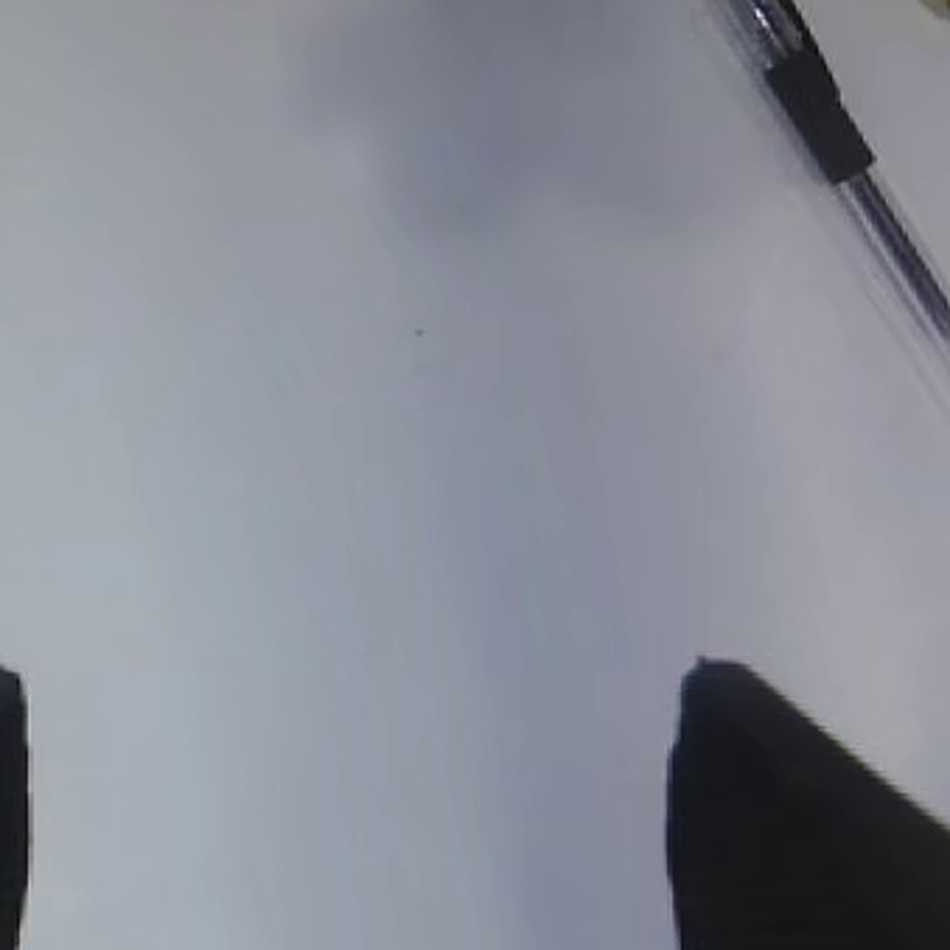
With respect to the gripper tips, the lateral displacement of the pen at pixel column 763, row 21 is 3.6 inches right.
The axial distance from the jaws to the pen is 8.3 inches.
